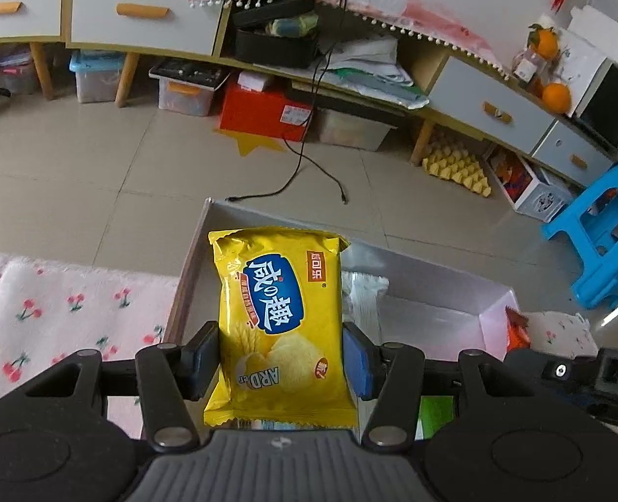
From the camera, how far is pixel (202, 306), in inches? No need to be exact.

8

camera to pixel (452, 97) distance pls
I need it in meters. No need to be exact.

0.85

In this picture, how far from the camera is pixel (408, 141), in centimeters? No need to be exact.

112

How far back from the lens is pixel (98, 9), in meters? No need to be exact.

0.57

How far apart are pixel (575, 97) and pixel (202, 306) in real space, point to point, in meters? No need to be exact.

1.21

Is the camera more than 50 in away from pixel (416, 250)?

No.

